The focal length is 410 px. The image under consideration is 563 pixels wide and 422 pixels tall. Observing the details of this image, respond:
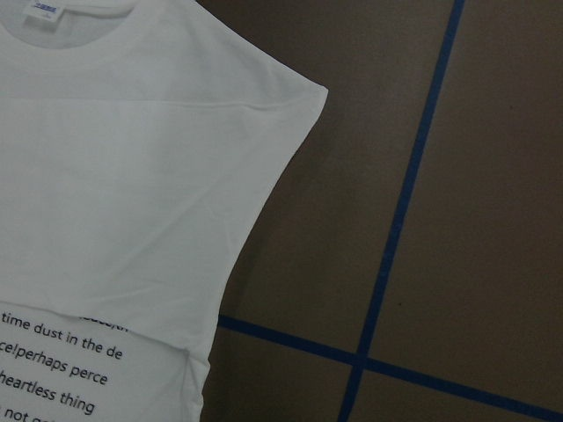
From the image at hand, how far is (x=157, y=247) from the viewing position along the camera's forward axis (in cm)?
35.4

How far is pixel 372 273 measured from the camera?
1.180 ft

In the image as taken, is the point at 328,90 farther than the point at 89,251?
Yes

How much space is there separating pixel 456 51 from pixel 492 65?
3.6cm

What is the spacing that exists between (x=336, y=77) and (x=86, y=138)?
0.774 ft

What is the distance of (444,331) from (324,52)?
0.278 meters

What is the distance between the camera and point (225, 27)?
1.265ft

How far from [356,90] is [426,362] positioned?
0.829 feet

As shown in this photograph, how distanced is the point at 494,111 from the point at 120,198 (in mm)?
355

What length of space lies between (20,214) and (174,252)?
0.456ft

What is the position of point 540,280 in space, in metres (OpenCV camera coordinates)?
(0.231, 0.063, 0.364)

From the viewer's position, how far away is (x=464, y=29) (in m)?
0.394

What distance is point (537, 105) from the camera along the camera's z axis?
1.267 feet

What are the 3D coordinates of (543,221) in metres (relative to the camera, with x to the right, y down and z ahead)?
(0.238, 0.011, 0.371)

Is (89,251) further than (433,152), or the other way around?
(433,152)

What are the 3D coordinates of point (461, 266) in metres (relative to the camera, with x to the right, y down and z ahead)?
(0.160, 0.051, 0.363)

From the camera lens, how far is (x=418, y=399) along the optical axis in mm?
346

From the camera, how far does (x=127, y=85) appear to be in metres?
0.375

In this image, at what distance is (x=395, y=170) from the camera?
373 mm

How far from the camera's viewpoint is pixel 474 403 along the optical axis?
34.8 cm
